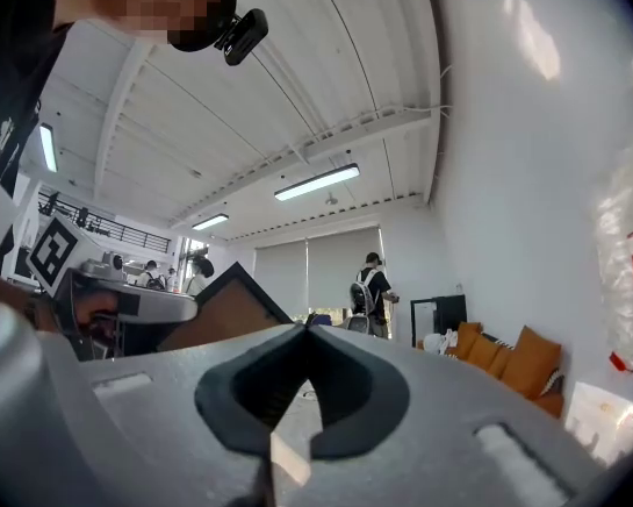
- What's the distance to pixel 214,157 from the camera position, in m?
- 1.951 meters
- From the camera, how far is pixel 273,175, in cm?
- 214.3 centimeters
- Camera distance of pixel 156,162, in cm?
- 177.6 centimeters
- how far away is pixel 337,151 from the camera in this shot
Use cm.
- 183.5 centimeters
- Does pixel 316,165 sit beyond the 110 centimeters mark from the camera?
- Yes
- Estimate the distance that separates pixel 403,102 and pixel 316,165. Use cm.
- 136.8 centimeters
